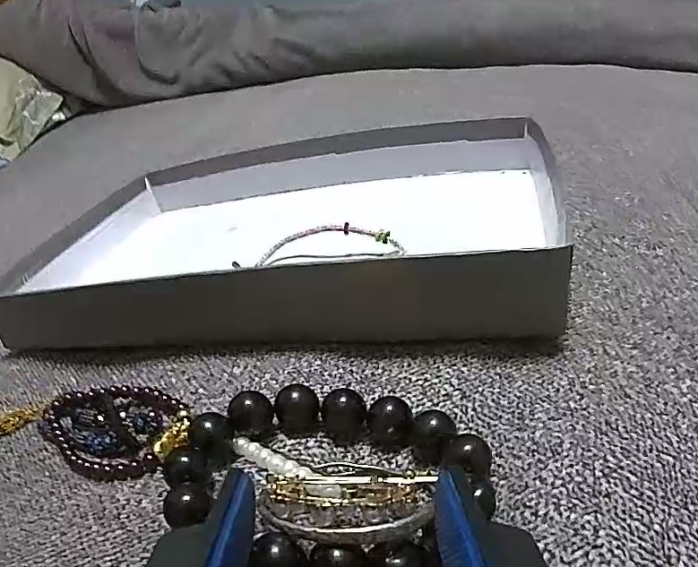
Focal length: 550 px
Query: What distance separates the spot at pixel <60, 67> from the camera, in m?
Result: It's 1.030 meters away.
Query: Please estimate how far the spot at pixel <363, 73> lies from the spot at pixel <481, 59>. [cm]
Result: Around 18.3 centimeters, point to point.
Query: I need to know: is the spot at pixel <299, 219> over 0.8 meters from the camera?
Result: No.
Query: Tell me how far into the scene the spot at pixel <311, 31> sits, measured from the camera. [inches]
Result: I'd estimate 34.2 inches.
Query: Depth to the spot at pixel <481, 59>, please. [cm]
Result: Somewhere near 75.4 centimeters.
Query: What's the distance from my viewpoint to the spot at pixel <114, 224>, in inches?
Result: Roughly 14.9 inches.
